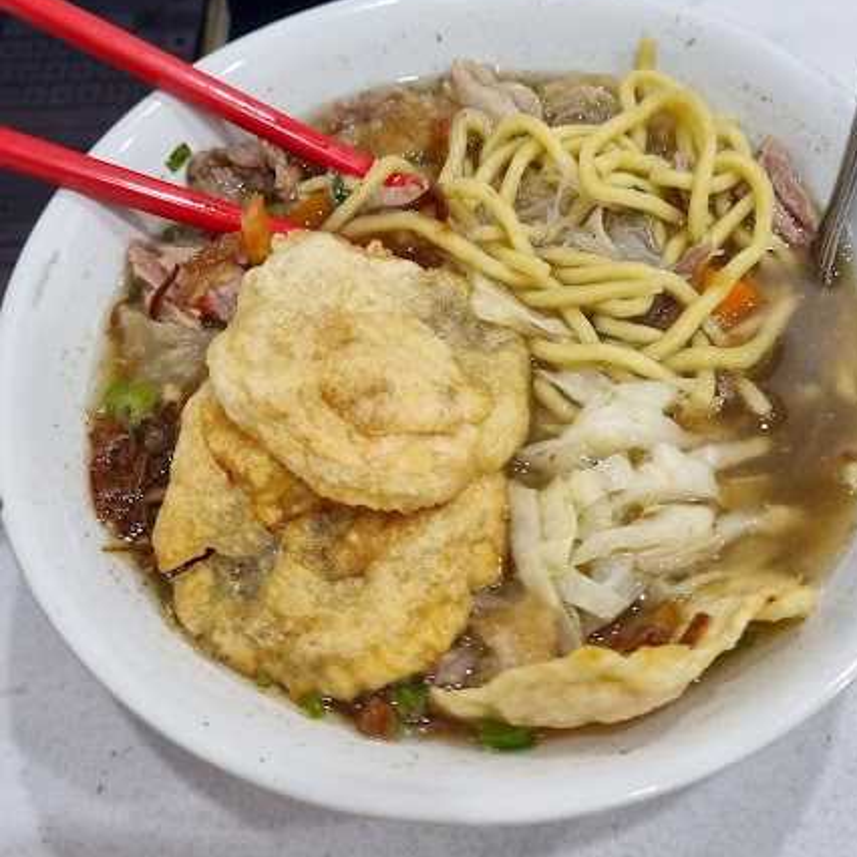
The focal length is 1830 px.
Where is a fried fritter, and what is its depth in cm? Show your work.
Position in the image: (632, 670)
Edges: (451, 715), (813, 594)
Apparent size = sqrt((813 - 451)**2 + (715 - 594)**2) = 382 px
Real size ~ 7.8 cm
Distance = focal length * real size / apparent size = 1830 * 7.8 / 382 = 37.4 cm
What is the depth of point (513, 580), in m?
0.408
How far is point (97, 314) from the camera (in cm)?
44.5
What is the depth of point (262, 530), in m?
0.403
